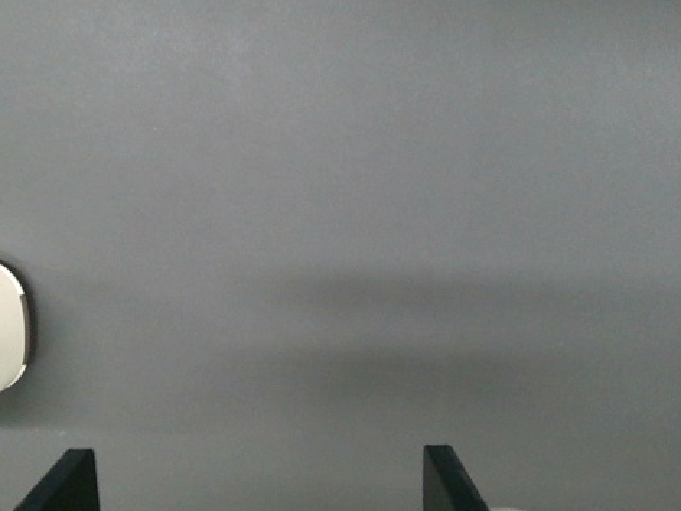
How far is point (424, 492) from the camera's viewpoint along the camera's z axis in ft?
0.542

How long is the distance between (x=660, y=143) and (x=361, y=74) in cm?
27.5

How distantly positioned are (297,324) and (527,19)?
0.335 meters

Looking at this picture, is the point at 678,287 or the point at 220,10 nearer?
the point at 220,10

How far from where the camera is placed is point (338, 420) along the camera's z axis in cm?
55.7

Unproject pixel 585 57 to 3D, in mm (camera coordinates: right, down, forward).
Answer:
(210, -171, 502)

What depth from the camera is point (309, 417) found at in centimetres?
55.4

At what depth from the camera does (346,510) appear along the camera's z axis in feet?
1.899

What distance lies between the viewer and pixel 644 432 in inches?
22.96

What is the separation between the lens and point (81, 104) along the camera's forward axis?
477mm

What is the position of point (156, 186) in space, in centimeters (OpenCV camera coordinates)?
(-16.7, -6.2, 49.6)

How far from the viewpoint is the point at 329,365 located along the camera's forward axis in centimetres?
54.4

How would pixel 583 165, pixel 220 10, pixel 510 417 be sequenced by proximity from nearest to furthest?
pixel 220 10 < pixel 583 165 < pixel 510 417

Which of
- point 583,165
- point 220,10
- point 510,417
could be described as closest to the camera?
point 220,10

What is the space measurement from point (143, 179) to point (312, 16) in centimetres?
20.4

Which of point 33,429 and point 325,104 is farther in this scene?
point 33,429

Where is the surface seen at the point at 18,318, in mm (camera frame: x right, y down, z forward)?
(-293, 57, 484)

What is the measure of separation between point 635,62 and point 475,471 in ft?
1.352

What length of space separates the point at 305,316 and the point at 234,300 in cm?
6.9

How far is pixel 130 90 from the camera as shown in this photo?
47.8 centimetres

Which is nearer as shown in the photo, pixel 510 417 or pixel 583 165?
pixel 583 165

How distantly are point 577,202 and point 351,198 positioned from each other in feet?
0.680

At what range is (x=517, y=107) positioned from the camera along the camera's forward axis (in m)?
0.506
